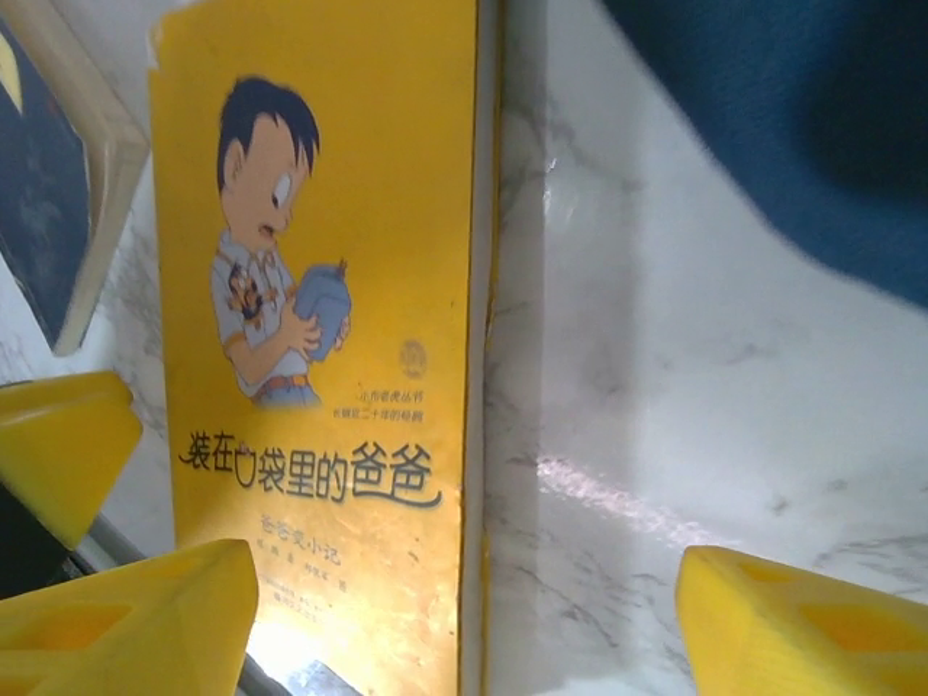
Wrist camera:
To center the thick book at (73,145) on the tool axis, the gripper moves 158 mm to the left and 53 mm up.
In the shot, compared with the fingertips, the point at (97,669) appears lower.
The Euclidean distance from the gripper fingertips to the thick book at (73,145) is 236 mm.
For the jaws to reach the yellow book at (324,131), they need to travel 40 mm to the left, 62 mm up and 96 mm forward.
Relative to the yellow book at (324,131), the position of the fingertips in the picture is lower.
